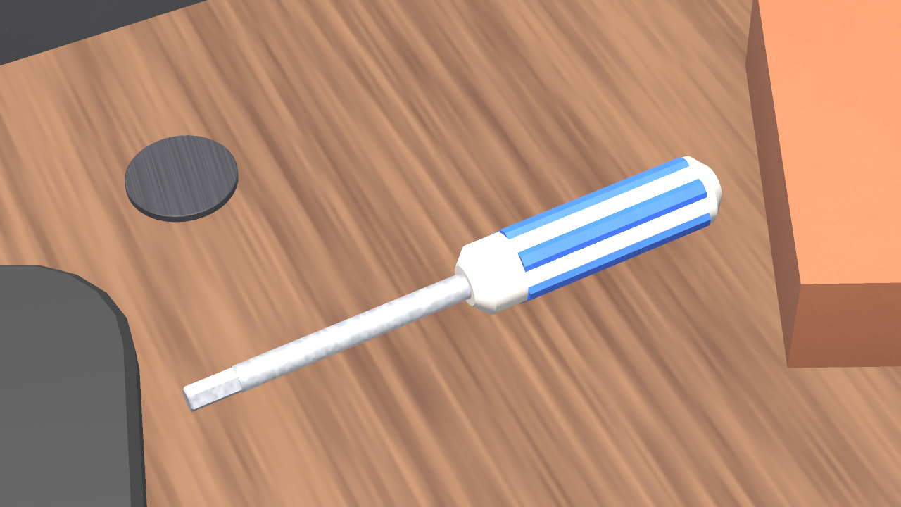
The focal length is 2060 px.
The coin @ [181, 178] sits 17 inches from the camera.
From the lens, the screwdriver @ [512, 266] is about 15 inches away.
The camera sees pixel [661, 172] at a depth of 16 inches.
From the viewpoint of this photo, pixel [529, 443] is 15 inches away.
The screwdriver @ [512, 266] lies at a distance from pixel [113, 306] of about 3 inches.
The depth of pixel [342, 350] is 15 inches.
